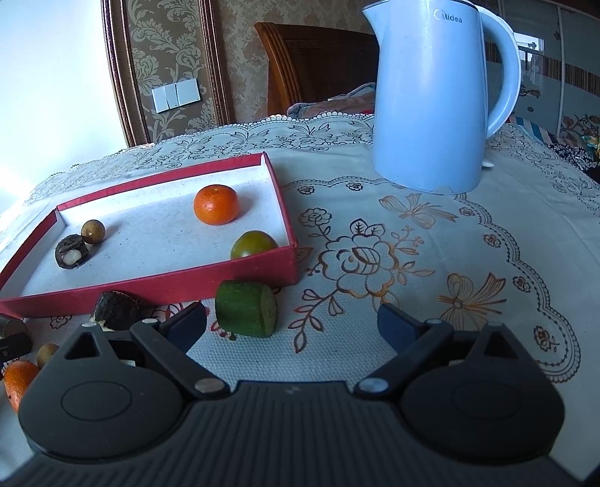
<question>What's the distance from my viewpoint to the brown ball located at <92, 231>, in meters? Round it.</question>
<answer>0.25 m</answer>
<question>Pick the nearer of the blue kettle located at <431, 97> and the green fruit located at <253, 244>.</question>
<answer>the green fruit</answer>
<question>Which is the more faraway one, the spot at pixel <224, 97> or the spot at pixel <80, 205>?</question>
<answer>the spot at pixel <224, 97></answer>
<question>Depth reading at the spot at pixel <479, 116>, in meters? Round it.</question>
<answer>0.24 m</answer>
